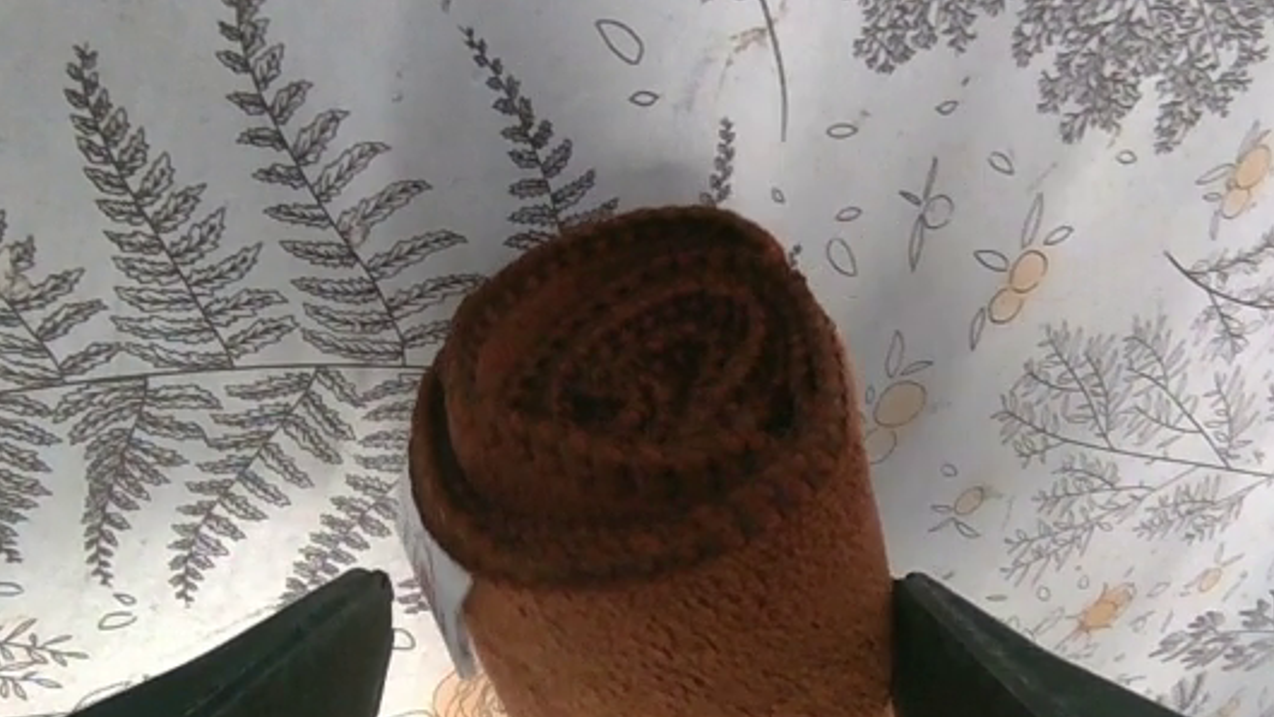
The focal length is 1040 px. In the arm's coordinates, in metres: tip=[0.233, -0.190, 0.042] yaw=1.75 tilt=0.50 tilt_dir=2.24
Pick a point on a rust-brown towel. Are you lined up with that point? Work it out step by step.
Rust-brown towel: pixel (638, 463)
Where the gripper would land: (635, 596)
Gap right in the image ≈ -0.003 m
Gap up in the image ≈ 0.030 m
Image right, in the arm's axes = (cos(yaw), sin(yaw)) = (cos(1.75), sin(1.75)) = (-0.178, 0.984)
Image up, in the arm's axes = (-sin(yaw), cos(yaw)) = (-0.984, -0.178)
Move = gap right · image right + gap up · image up = -0.003 · (-0.178, 0.984) + 0.030 · (-0.984, -0.178) = (-0.029, -0.008) m
Goal = tip + move = (0.233, -0.190) + (-0.029, -0.008) = (0.204, -0.198) m
Distance to move = √((-0.029)² + (-0.008)²) = 0.030 m
Lined up (within 0.02 m)? 0.030 ≥ 0.02, so no
